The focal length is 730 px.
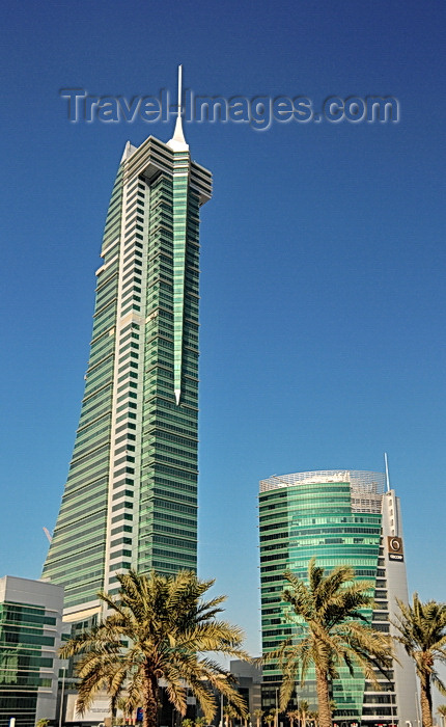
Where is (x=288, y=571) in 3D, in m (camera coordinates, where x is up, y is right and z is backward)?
(-12.99, 4.12, -45.56)

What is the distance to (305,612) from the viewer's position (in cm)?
4531

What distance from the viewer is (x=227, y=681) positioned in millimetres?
38469

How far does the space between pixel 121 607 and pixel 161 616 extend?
12.5 ft

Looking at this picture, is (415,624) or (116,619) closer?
(116,619)

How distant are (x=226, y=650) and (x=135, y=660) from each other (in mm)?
5069

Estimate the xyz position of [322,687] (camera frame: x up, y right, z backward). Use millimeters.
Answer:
(-19635, 6020, -44312)

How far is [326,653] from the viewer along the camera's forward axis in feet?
144

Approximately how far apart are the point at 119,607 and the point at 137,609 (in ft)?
9.48

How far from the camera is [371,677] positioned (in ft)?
140

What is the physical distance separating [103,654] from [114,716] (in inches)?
398

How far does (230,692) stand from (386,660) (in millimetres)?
11925

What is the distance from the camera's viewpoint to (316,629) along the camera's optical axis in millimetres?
44219

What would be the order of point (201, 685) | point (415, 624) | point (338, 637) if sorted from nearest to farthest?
point (201, 685), point (338, 637), point (415, 624)

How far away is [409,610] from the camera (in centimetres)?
5466

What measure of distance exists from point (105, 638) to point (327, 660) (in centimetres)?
1360

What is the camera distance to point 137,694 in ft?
126

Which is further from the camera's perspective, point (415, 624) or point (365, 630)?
point (415, 624)

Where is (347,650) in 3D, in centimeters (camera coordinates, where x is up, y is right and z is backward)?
(-1791, 780, -4553)

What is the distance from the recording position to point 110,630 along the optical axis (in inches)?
1612

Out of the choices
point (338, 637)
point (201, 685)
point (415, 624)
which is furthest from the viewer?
point (415, 624)

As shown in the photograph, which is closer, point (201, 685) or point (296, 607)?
point (201, 685)

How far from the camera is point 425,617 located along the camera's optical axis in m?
53.5
